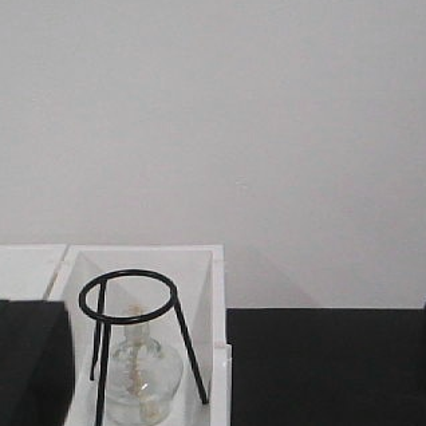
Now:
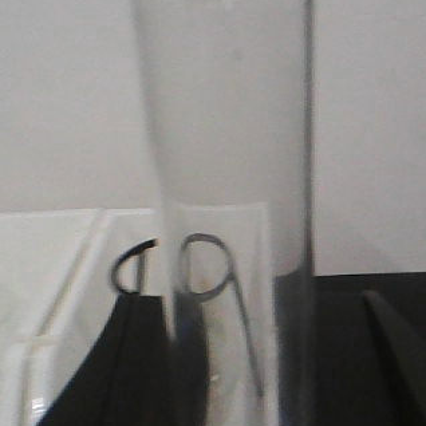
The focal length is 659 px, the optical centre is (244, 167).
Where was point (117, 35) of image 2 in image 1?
[91, 103]
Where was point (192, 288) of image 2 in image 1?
moved
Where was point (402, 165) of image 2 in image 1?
[320, 219]
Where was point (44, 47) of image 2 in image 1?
[30, 109]
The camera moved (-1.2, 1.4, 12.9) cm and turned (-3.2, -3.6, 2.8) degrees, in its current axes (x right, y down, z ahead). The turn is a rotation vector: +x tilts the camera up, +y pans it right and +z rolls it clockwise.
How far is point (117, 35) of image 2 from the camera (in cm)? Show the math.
In image 1: (91, 103)
Lens distortion: small
With the camera's turn undone = (91, 103) rotated by (3.2, 3.6, -2.8) degrees = (129, 73)
Disparity in y = 73 − 35 = 38 px
Pixels from centre = 73 − 167 = -94 px
Depth = (focal length × move down − pixels from centre × move ahead) ÷ disparity = (659 × 1.4 − (-94) × 12.9) ÷ 38 = (922.6 − (-1212.6)) ÷ 38 = 2135.2 ÷ 38 = 56.2 cm
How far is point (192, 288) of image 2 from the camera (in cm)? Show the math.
In image 1: it moved, so can't triangulate
Estimated depth ≈ 9.1 cm
